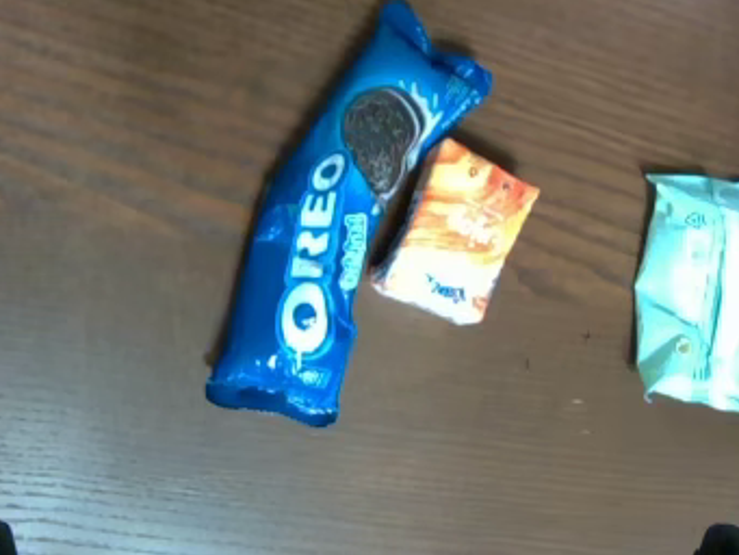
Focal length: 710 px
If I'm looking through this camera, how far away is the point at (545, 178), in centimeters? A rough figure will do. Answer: 37 centimeters
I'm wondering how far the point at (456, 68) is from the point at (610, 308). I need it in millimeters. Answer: 154 millimeters
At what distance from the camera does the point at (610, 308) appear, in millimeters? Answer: 381 millimeters
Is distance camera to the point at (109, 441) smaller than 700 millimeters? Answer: Yes
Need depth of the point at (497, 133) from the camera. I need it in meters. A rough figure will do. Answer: 0.36 meters
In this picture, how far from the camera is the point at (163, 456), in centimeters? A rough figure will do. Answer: 31 centimeters
